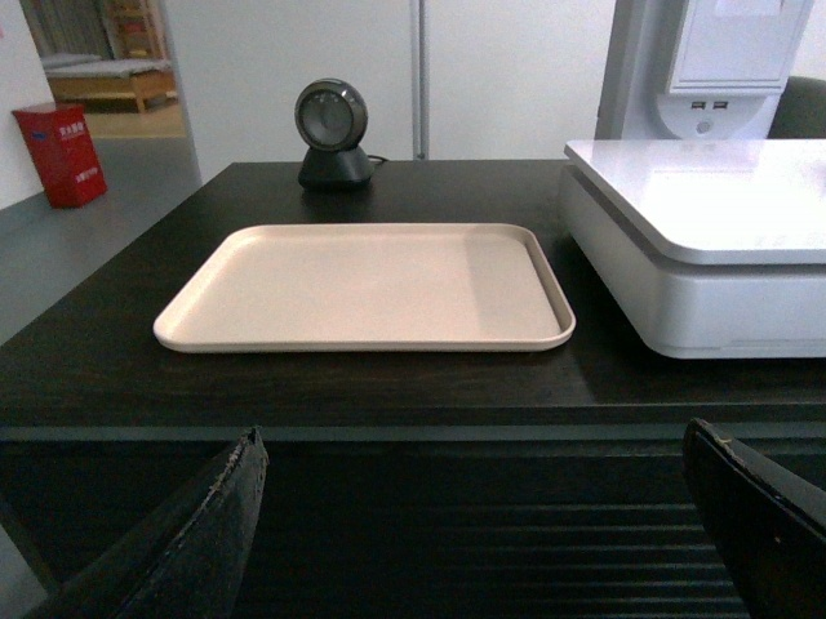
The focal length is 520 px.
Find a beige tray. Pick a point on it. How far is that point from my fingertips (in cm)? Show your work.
Where the fingertips would meet: at (471, 439), depth ≈ 10.0 cm
Beige tray: at (374, 286), depth ≈ 44.7 cm
Forward = object depth − fingertip depth = 44.7 − 10.0 = 34.7 cm
Right of the fingertips ≈ -5.3 cm
Down from the fingertips ≈ -5.3 cm
Total distance = √(forward² + right² + down²) = √(34.7² + (-5.3)² + (-5.3)²) = 35.5 cm
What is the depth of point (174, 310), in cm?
40.0
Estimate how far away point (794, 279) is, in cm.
29.9
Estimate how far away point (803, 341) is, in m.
0.314
